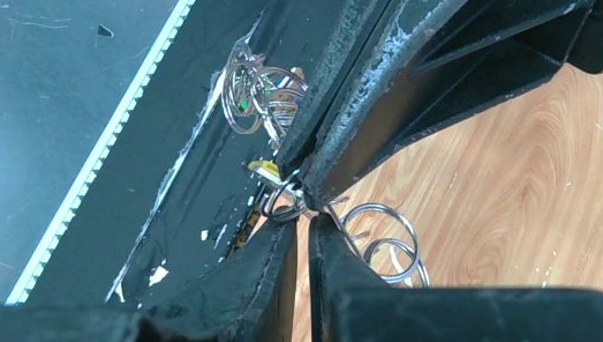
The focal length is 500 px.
What distance separates the spot at pixel (21, 220) from the camera? 38.2 cm.
Find the distance between the spot at pixel (35, 101) and the camera. 39.6 cm.
quick q: the spot at pixel (452, 74) under 9.5 cm from the cam? No.
what depth is the spot at pixel (349, 77) at 10.0 cm.
Can you tell how far the spot at pixel (568, 42) is from the camera? 12.3 cm.
